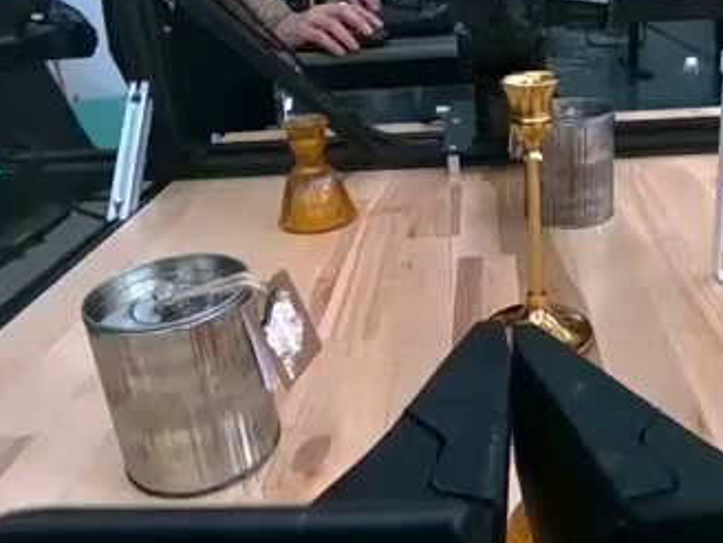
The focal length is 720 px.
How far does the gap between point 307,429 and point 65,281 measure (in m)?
0.299

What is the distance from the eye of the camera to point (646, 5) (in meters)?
1.011

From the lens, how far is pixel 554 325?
0.436 m

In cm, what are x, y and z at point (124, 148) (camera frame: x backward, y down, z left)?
(-75.8, -12.6, 23.9)

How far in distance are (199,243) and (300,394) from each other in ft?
0.844

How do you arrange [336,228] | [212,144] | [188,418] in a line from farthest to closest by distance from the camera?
1. [212,144]
2. [336,228]
3. [188,418]

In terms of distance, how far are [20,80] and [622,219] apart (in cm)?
70.9

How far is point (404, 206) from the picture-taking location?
668 millimetres

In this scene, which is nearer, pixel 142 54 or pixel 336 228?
pixel 336 228

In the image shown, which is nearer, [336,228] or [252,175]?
[336,228]

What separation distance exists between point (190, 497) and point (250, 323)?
0.091 meters

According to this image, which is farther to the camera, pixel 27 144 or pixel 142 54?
pixel 27 144

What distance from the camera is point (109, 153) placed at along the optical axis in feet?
2.817

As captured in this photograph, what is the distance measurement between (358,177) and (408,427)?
690 mm

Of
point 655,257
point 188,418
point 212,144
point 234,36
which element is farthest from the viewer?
point 212,144

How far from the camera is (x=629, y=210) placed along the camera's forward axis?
0.600 meters

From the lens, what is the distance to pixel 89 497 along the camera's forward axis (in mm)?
373

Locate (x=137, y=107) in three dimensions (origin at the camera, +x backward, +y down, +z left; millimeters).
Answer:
(-775, -173, 232)

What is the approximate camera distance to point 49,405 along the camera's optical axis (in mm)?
450

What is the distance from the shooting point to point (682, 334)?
0.425 meters

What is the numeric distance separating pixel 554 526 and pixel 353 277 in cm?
47.1

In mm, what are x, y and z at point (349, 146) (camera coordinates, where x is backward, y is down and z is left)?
(-778, -136, 11)

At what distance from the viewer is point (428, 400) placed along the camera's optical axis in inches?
3.08
